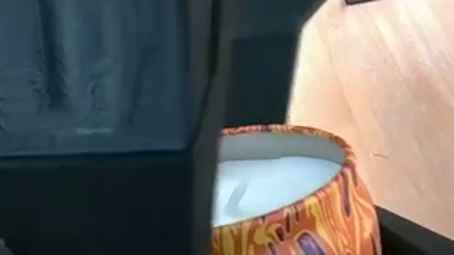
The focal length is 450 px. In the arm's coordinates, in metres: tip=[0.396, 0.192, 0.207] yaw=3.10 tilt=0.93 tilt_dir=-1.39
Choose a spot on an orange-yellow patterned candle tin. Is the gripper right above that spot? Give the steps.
Orange-yellow patterned candle tin: pixel (296, 236)
Spot straight below the gripper: (215, 220)
Offset right in the picture ≈ 0.020 m
Offset up in the picture ≈ -0.017 m
Picture right, in the arm's axes = (cos(yaw), sin(yaw)) = (cos(3.10), sin(3.10)) = (-0.999, 0.042)
Picture up, in the arm's axes = (-sin(yaw), cos(yaw)) = (-0.042, -0.999)
Move = offset right × picture right + offset up × picture up = 0.020 × (-0.999, 0.042) + (-0.017) × (-0.042, -0.999) = (-0.019, 0.018) m
Target = tip + move = (0.396, 0.192) + (-0.019, 0.018) = (0.377, 0.210) m
Length of the move = √((-0.019)² + 0.018²) = 0.026 m
Lined up (within 0.02 m)? 0.026 ≥ 0.02, so no
